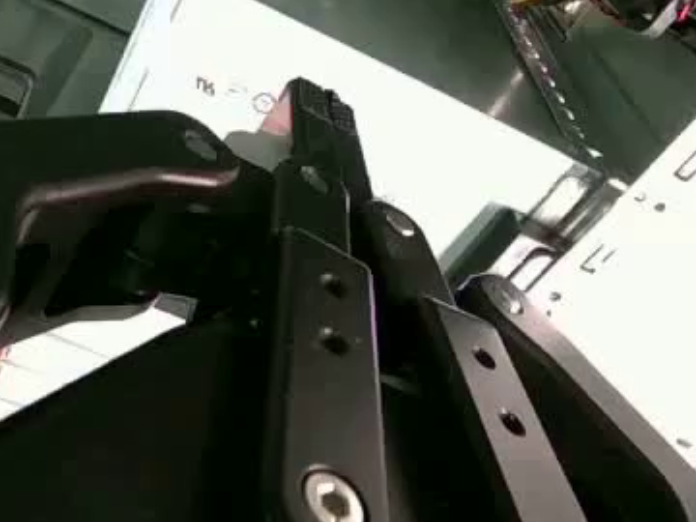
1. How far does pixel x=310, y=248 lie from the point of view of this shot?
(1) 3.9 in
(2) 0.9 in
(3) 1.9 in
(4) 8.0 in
(1) 3.9 in
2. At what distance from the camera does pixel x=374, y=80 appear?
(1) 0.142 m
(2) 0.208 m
(2) 0.208 m
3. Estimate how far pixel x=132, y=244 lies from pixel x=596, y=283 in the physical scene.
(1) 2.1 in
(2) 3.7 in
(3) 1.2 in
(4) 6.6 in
(4) 6.6 in
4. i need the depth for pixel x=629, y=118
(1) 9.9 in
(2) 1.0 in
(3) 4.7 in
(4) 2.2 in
(1) 9.9 in
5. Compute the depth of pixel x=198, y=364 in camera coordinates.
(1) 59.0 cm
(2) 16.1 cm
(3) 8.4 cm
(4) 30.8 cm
(3) 8.4 cm
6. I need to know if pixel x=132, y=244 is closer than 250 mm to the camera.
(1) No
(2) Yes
(2) Yes
